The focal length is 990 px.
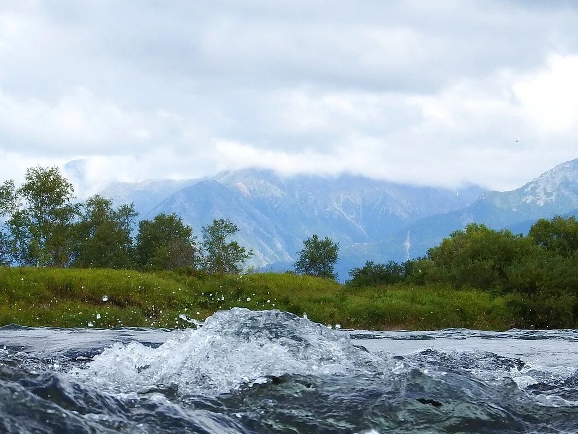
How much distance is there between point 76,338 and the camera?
811 inches

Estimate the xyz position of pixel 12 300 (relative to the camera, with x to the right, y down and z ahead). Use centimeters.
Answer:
(-984, 297, 3456)

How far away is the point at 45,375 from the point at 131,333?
16.8m

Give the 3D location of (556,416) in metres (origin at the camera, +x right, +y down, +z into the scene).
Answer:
(2.42, 1.80, 9.03)

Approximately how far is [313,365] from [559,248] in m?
40.6

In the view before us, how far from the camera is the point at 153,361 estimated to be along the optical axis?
1121cm

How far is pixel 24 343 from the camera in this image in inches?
742

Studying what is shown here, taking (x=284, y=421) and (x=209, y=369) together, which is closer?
(x=284, y=421)

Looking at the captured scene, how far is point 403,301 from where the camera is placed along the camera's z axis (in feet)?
124

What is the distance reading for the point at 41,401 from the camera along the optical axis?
24.1 ft

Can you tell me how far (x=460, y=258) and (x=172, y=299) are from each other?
1700 cm

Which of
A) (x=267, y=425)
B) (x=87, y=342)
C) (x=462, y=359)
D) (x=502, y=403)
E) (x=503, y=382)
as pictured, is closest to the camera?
(x=267, y=425)

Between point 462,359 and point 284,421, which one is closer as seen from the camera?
point 284,421

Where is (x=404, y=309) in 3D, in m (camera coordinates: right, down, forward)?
(4.26, 3.43, 36.76)

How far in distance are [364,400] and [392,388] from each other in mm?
587

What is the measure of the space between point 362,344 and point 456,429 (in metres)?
15.4

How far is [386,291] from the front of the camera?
41.7 meters

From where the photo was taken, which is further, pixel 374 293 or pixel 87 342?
pixel 374 293

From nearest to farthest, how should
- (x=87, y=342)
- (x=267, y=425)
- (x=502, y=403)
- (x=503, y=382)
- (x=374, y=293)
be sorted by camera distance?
1. (x=267, y=425)
2. (x=502, y=403)
3. (x=503, y=382)
4. (x=87, y=342)
5. (x=374, y=293)

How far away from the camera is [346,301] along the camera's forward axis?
37726 millimetres

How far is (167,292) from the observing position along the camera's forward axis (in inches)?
1467

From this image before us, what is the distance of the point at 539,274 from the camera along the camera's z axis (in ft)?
140

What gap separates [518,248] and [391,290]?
785 cm
